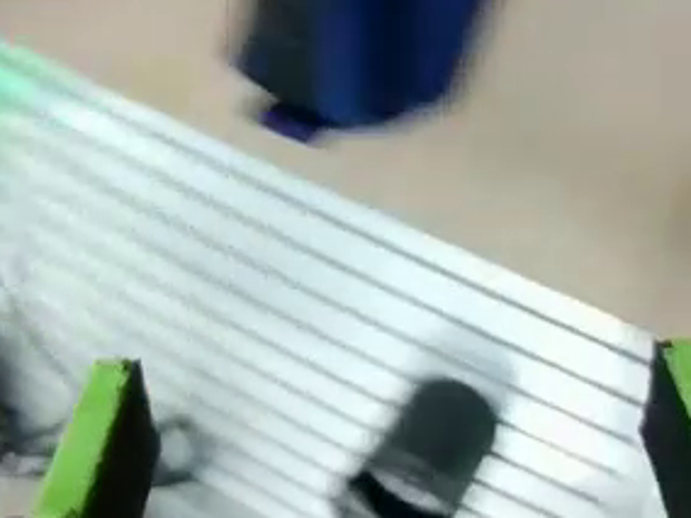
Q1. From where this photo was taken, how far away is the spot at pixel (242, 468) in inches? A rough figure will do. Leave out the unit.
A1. 28

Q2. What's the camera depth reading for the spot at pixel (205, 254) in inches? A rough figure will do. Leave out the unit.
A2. 25

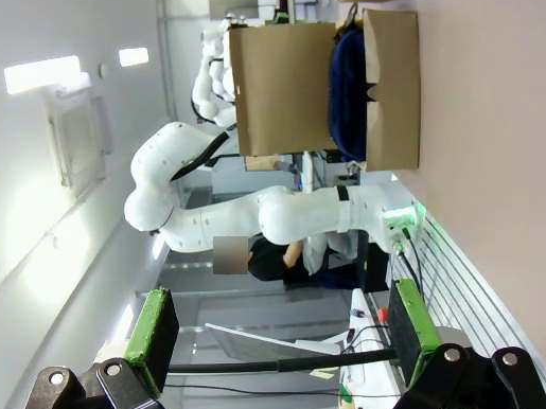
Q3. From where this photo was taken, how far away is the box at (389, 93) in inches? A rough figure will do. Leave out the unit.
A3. 21

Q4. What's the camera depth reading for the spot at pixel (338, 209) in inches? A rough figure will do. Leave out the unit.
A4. 36

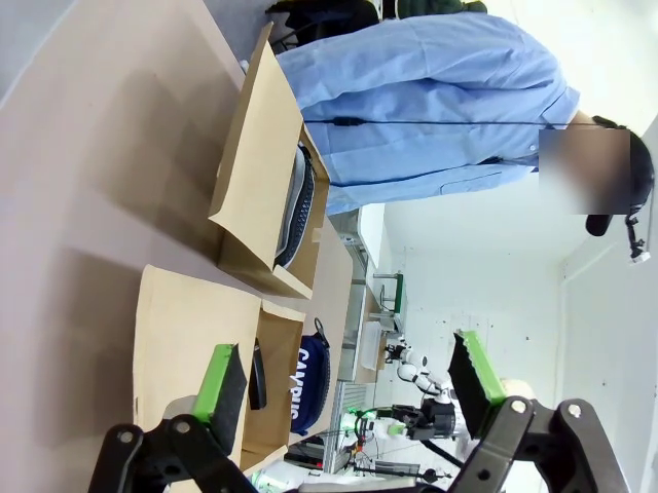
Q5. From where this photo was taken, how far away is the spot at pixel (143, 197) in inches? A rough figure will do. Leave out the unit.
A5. 14

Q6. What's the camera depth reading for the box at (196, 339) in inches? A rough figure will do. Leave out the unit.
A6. 13

